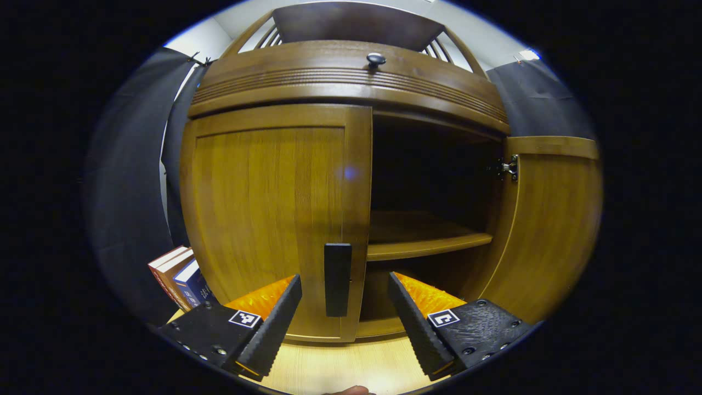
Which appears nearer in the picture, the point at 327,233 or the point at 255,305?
the point at 255,305

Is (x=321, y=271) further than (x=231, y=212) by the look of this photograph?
Yes

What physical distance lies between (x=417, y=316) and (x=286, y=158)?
0.691ft

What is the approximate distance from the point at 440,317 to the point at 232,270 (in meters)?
0.29

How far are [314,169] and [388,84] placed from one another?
6.18 inches

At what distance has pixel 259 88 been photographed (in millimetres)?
156

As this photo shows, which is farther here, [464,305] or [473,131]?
[473,131]

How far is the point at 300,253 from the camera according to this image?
0.727 feet

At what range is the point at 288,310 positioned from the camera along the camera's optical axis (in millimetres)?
98

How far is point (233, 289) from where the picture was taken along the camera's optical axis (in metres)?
0.23

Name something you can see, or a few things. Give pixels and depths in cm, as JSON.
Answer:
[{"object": "shoe cabinet", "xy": [351, 82], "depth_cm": 16.9}]

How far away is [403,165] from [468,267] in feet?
1.29

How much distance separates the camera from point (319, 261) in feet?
0.74

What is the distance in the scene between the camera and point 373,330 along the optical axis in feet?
1.08

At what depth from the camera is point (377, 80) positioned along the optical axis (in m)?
0.17

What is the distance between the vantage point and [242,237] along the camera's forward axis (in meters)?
0.21

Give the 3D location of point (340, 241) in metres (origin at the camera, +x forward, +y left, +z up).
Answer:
(0.221, 0.013, -0.062)

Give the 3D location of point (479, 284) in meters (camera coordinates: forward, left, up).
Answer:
(0.282, -0.303, -0.226)
